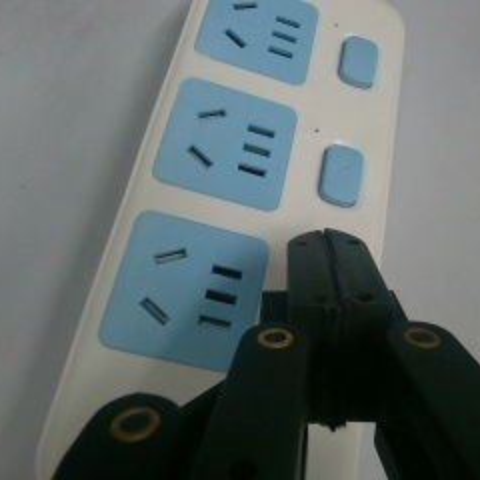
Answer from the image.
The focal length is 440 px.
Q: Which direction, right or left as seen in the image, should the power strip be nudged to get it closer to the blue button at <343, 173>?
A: right
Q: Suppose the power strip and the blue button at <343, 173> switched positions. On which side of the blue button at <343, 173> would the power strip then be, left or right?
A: right
